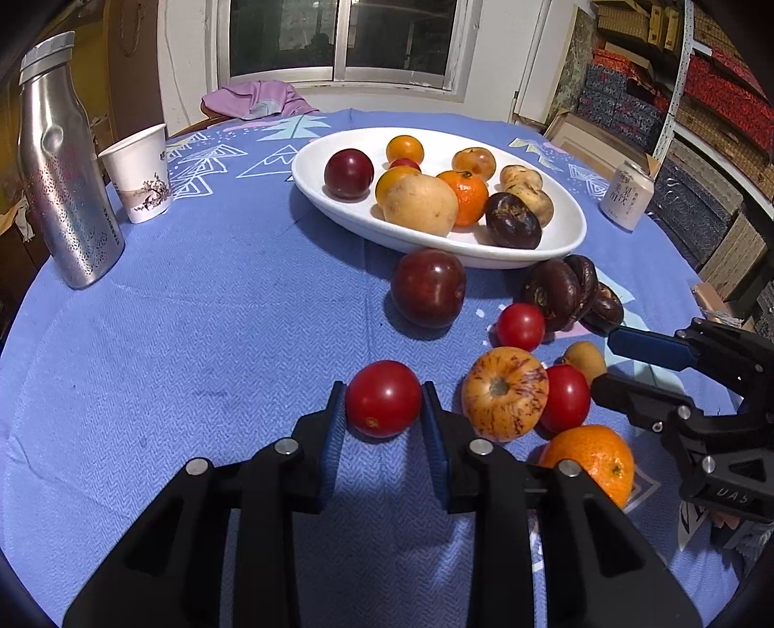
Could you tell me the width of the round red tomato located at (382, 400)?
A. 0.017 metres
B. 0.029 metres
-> B.
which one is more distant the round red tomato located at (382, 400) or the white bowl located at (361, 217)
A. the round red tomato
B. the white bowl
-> B.
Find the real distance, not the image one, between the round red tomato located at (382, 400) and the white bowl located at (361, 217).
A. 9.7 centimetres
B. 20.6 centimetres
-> A.
